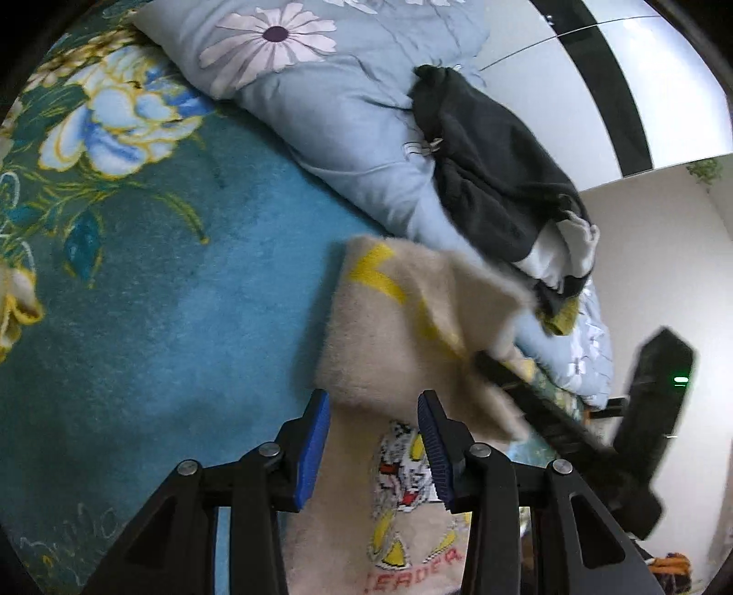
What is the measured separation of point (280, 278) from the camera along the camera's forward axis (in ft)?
0.684

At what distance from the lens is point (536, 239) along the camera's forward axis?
13.02 inches

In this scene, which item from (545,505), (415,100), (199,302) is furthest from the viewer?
(415,100)

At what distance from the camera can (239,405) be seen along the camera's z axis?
174 millimetres

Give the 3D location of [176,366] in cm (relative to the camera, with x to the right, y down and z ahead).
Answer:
(-12.6, 2.9, 15.0)

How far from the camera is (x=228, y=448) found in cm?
16.2

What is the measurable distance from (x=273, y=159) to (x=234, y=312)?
0.468 feet

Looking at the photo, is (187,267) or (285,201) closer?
(187,267)

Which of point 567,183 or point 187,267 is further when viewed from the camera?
point 567,183

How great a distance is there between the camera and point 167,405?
0.141 m

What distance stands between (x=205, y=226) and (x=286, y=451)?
0.174m

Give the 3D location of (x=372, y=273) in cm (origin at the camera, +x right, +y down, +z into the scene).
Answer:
(0.1, -3.5, 20.3)

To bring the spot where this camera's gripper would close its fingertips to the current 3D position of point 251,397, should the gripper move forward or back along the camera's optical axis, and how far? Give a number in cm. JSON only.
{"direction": "forward", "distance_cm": 5.0}

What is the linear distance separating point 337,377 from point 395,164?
203mm

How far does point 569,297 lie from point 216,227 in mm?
531

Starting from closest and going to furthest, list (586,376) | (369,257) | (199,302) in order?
(199,302), (369,257), (586,376)

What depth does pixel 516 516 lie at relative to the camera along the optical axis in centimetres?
4.8

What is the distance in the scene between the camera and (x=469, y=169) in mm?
284

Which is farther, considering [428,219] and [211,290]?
[428,219]

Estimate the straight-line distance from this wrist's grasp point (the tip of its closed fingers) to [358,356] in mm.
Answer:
56

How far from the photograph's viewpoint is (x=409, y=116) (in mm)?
263

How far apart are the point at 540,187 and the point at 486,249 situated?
124 millimetres

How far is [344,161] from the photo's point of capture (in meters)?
0.211

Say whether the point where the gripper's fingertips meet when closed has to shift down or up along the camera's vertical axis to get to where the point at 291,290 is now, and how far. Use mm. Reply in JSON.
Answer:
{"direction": "up", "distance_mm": 59}

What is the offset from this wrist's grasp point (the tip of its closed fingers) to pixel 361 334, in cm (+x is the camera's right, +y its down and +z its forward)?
(-0.6, -2.6, 5.8)

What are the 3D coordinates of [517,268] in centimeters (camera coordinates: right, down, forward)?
(20.4, -7.4, 34.9)

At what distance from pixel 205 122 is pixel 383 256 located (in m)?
0.204
